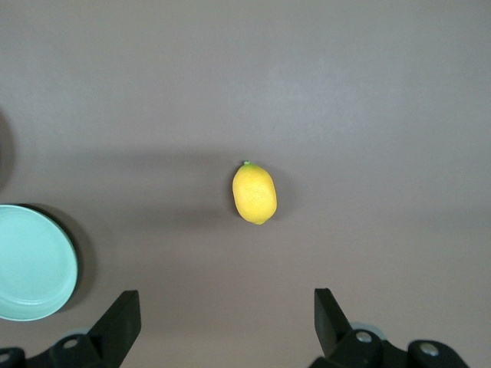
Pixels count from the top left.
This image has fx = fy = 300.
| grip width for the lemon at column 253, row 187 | 5.8cm |
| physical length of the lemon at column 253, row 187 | 9.3cm |
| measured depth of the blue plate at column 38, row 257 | 49.3cm |
